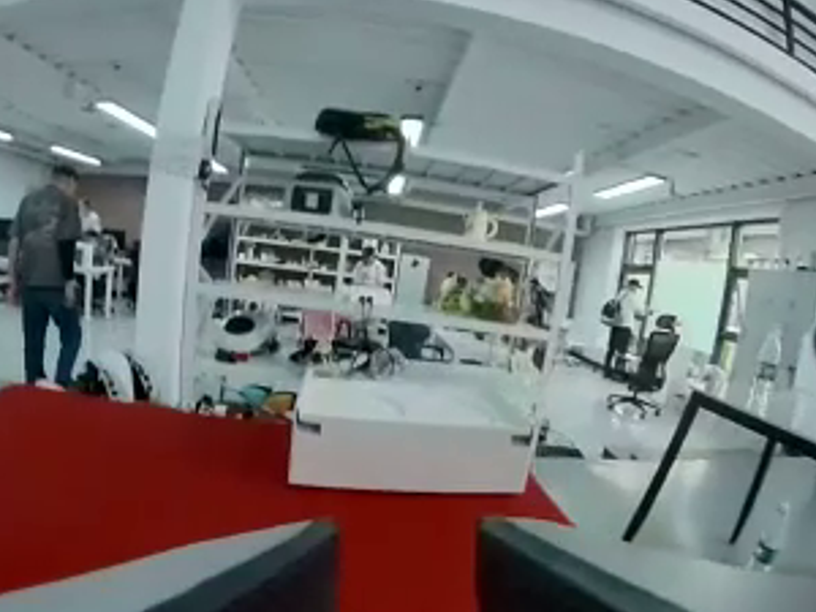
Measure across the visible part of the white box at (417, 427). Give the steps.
Actual size ≈ 24.4 cm
Edge pixels: (293, 421), (535, 433)
Size in pixels = √((535 - 293)² + (433 - 421)²) = 242 px
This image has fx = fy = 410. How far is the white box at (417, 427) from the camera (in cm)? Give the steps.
Distance = focal length × actual size / size in pixels = 410 × 24.4 / 242 = 41.3 cm
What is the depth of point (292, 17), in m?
2.445
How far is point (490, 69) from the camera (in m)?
2.804
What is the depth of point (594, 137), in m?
3.774
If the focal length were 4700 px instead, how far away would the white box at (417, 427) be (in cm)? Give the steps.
Distance = focal length × actual size / size in pixels = 4700 × 24.4 / 242 = 473.9 cm
